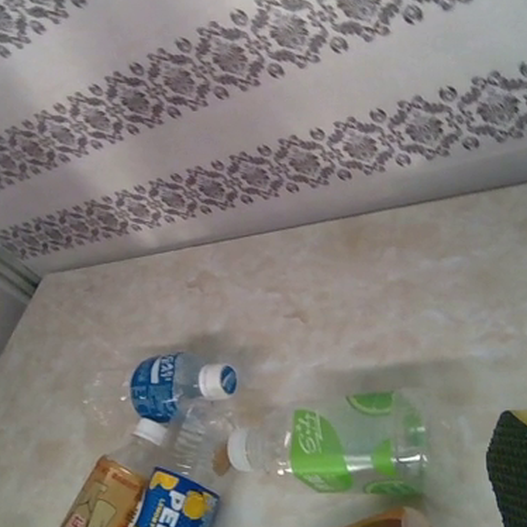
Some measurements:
is the blue-labelled bottle at (151, 389) on the gripper's right side
(A) Yes
(B) No
(B) No
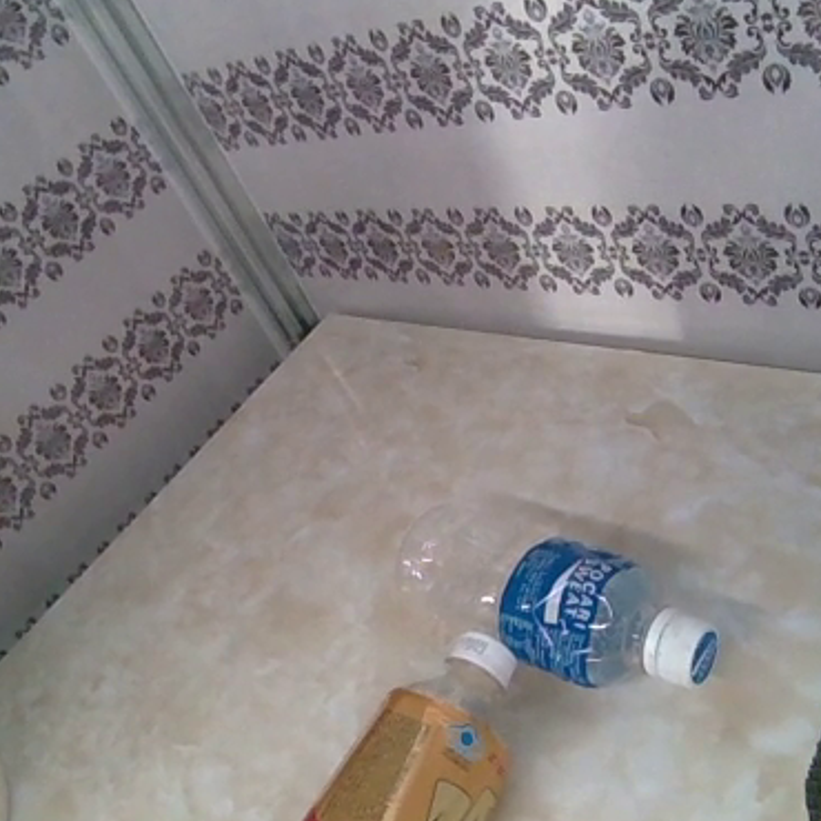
is the blue-labelled bottle on the gripper's right side
(A) Yes
(B) No
(A) Yes
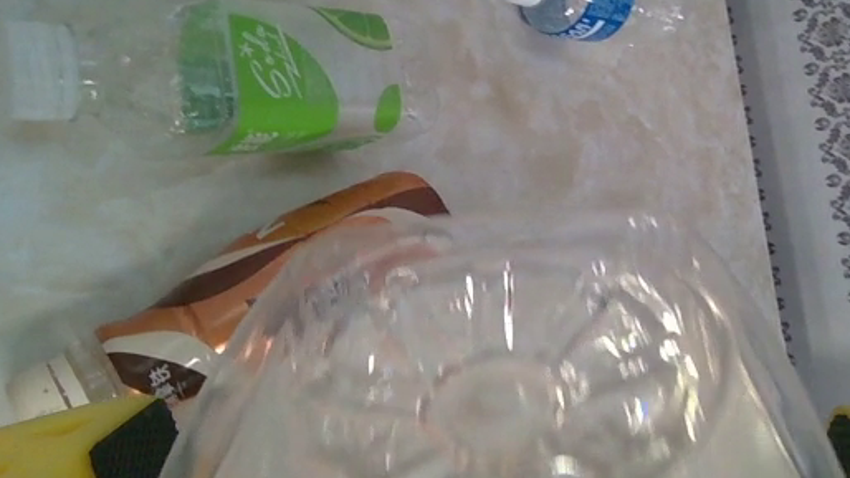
is the white cap at (37, 50) on the gripper's right side
(A) No
(B) Yes
(A) No
